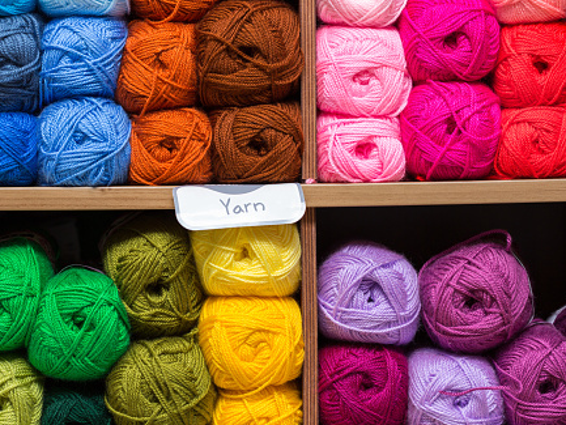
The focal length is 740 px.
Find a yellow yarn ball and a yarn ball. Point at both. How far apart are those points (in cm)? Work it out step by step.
Yellow yarn ball: at (249, 260), depth ≈ 59.7 cm
Yarn ball: at (154, 275), depth ≈ 59.0 cm
Difference across the image ≈ 7.5 cm
Depth difference = 59.7 − 59.0 = 0.7 cm
Total distance = √(difference across the image² + depth difference²) = √(7.5² + 0.7²) = 7.5 cm
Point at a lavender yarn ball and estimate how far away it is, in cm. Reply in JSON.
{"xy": [367, 296], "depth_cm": 60.9}
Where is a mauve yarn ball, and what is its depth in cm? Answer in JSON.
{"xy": [475, 294], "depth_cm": 60.8}
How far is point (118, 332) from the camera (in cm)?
58.2
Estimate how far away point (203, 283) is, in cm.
60.9
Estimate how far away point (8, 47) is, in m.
0.570
